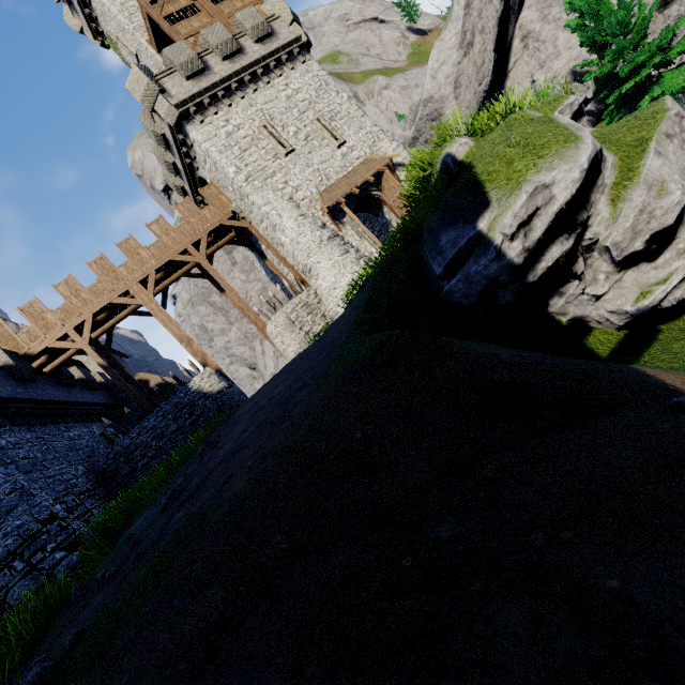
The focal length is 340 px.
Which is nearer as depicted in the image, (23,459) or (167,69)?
(23,459)

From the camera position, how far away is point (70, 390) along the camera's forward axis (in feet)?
69.8

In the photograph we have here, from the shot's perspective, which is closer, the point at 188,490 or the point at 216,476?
the point at 216,476

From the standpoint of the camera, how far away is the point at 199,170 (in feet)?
74.1

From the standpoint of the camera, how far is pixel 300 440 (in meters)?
4.35

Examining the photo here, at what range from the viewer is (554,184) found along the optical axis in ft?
17.4

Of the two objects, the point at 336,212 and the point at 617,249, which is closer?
the point at 617,249

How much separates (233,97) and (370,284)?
18.9 meters

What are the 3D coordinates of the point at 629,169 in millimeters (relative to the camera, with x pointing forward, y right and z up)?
(5508, 4621, 2780)

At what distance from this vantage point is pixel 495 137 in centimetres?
716

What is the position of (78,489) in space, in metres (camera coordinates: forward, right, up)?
(15.16, -11.68, -6.51)

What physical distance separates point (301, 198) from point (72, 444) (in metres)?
18.0

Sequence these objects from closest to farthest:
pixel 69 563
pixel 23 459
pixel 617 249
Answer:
pixel 617 249, pixel 69 563, pixel 23 459

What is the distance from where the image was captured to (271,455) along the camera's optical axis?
178 inches

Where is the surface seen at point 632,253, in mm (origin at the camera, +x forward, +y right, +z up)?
(5516, 4662, 1439)

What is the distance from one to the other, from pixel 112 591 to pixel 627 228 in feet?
29.8

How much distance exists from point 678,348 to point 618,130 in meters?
4.09

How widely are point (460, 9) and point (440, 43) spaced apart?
2.19 metres

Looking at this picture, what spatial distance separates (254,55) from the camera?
2066 centimetres

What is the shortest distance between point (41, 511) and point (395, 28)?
234 ft

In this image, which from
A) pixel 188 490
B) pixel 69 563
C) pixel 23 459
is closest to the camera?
pixel 188 490

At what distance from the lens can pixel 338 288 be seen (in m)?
19.1

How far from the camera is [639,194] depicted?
208 inches
